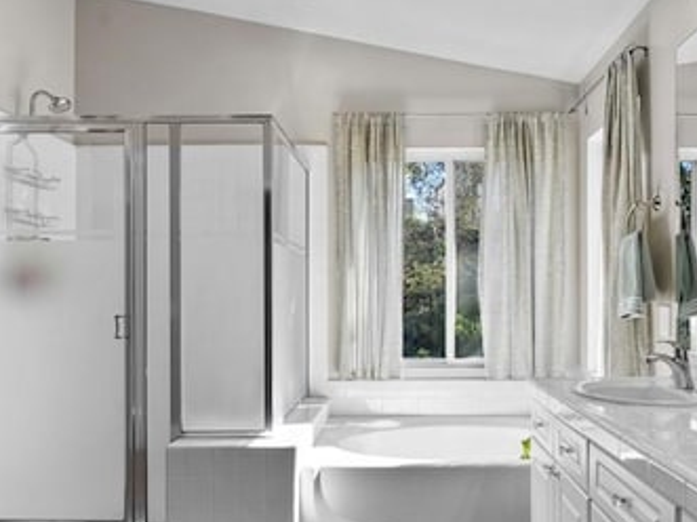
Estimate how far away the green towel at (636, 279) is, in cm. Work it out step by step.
Edges: (636, 230), (635, 318)
True size ≈ 35.2 cm
Size in pixels = √((636 - 635)² + (318 - 230)²) = 88 px
Focal length ≈ 670 px
Distance from the camera = focal length · true size / size in pixels = 670 · 35.2 / 88 = 268.0 cm
